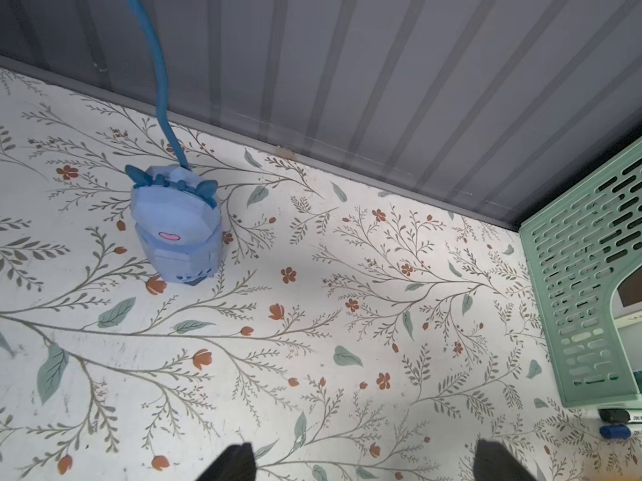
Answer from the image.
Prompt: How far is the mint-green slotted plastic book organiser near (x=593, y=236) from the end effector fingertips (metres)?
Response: 0.422m

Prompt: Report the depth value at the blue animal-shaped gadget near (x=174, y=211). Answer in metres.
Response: 0.209m

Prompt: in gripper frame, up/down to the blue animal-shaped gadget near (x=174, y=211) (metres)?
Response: 0.032m up

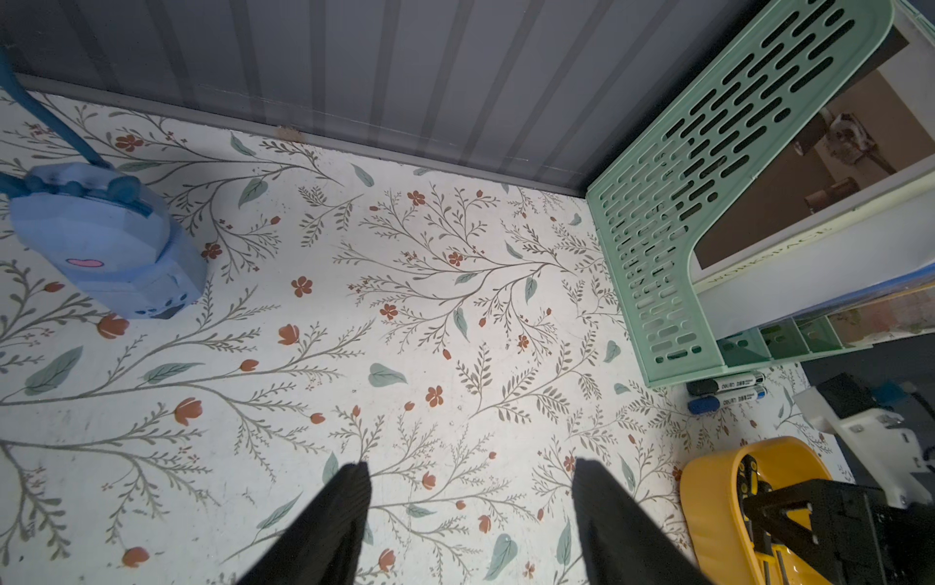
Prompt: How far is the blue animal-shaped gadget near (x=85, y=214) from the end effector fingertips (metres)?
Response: 0.207m

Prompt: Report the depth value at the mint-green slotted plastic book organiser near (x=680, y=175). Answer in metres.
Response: 0.336m

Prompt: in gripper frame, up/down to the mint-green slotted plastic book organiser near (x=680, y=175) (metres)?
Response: 0.036m up

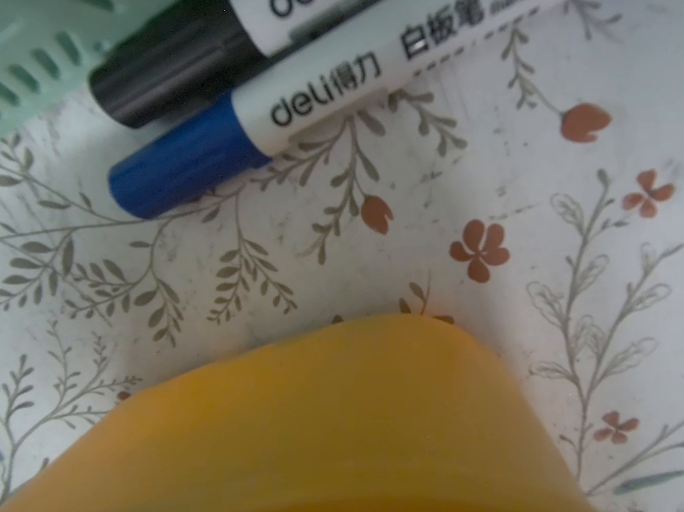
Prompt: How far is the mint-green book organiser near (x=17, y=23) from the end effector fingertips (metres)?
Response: 0.116m

